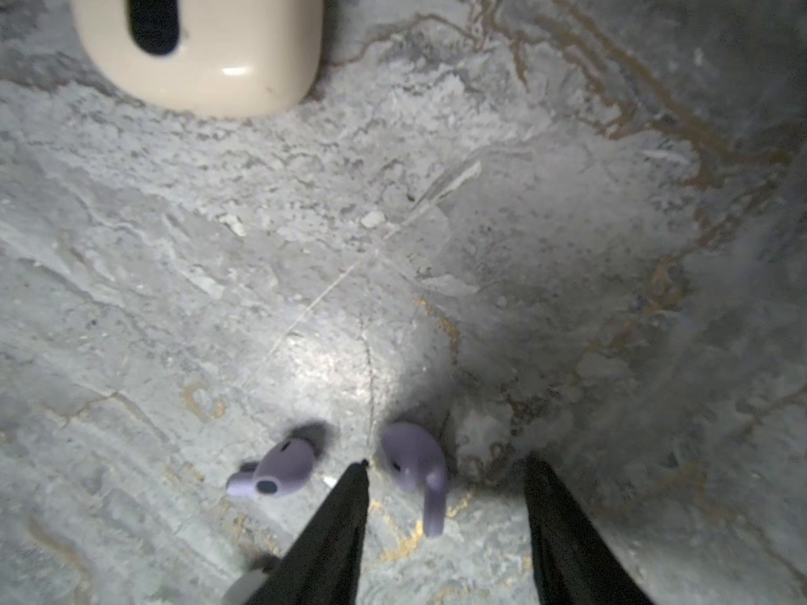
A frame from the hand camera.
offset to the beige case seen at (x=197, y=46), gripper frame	5 cm left, 10 cm up, 2 cm forward
